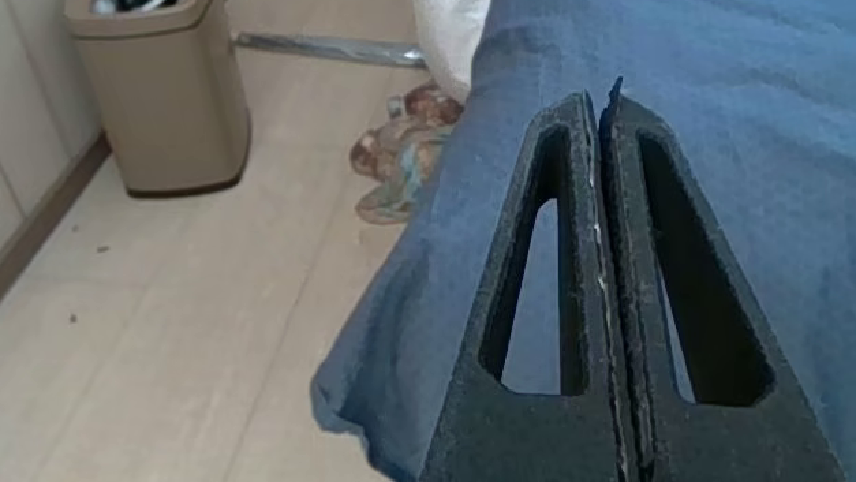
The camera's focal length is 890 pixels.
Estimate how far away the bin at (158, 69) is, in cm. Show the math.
Real span ≈ 15.5 cm
Edge pixels: (91, 86), (232, 52)
Apparent span = √((232 − 91)² + (86 − 52)²) = 145 px
Depth = focal length × real span ÷ apparent span = 890 × 15.5 ÷ 145 = 95.1 cm
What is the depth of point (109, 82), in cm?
96.3
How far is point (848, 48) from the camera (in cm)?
44.4
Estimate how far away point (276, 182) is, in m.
1.070
